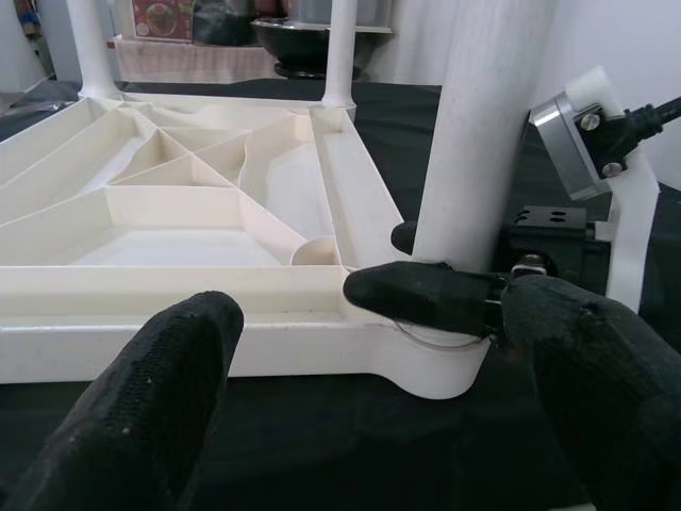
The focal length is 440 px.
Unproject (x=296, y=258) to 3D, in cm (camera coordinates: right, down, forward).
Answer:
(-2.9, 0.2, 26.2)

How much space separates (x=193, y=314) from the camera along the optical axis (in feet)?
0.271

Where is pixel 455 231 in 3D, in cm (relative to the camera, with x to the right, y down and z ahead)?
(4.8, -1.0, 19.1)

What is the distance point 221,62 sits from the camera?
1.367 meters

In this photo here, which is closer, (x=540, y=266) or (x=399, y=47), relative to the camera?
(x=540, y=266)

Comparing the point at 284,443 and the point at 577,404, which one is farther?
the point at 284,443

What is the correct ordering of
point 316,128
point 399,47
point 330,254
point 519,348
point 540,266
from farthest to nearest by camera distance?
point 399,47 > point 316,128 > point 330,254 > point 540,266 > point 519,348

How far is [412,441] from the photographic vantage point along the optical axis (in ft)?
0.729

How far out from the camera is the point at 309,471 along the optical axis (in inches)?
8.08

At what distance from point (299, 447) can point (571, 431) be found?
164 millimetres

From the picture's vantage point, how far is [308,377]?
0.796ft

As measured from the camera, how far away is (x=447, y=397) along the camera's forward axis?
0.235 m

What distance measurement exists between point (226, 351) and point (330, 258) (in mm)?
179

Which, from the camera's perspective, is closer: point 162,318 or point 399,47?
point 162,318

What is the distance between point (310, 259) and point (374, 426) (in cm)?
10.1

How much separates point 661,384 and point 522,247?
0.469 feet

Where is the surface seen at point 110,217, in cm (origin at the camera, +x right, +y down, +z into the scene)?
(-17.2, -2.7, 32.0)

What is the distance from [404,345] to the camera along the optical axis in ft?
0.728

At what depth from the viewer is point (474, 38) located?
0.158 m

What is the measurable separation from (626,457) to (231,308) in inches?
3.05

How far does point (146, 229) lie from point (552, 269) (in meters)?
0.276

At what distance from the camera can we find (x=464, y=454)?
221 mm

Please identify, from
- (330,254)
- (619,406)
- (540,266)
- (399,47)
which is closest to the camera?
(619,406)
